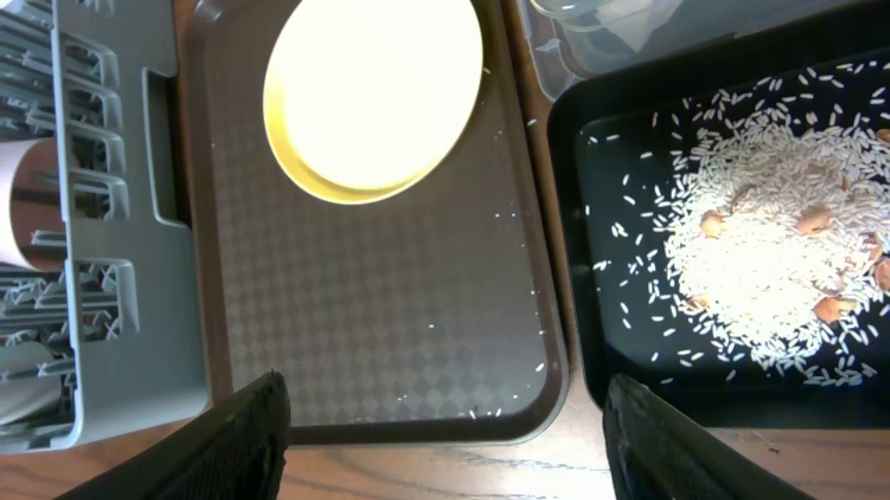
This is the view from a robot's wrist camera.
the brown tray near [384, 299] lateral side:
left
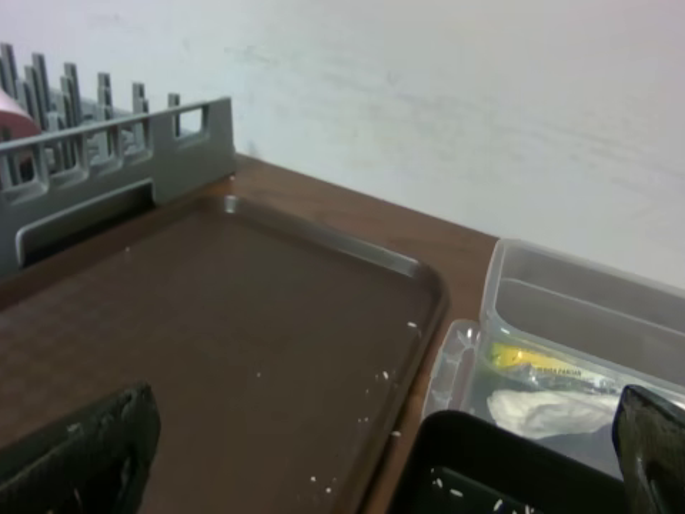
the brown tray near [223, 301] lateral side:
left
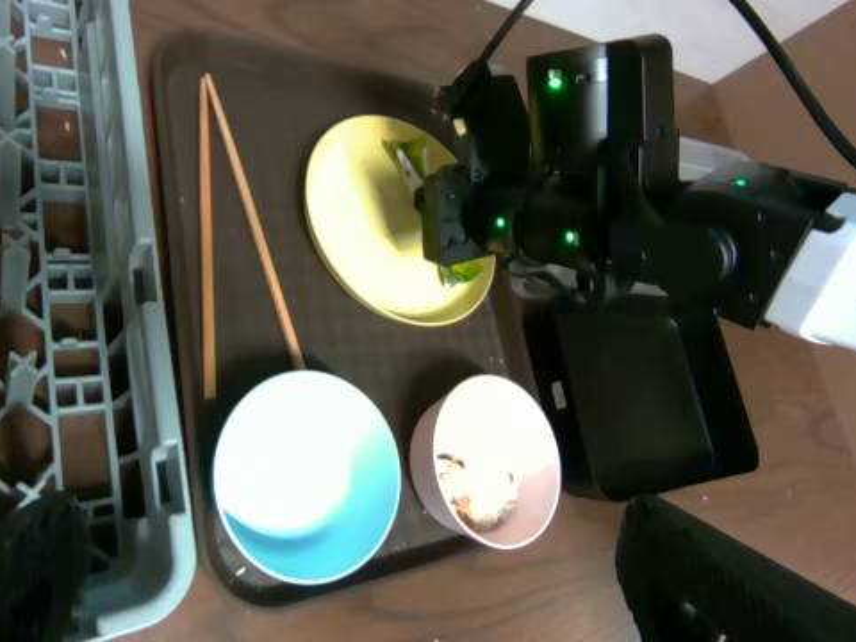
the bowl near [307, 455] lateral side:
left
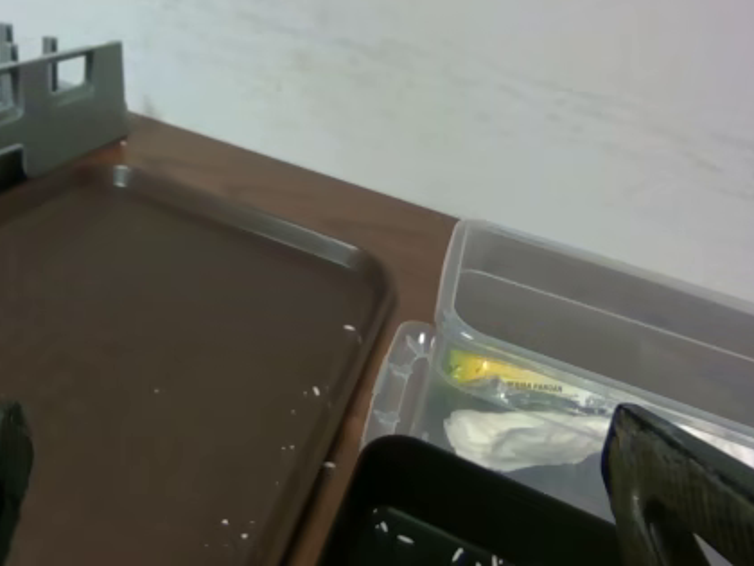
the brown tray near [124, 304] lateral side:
left
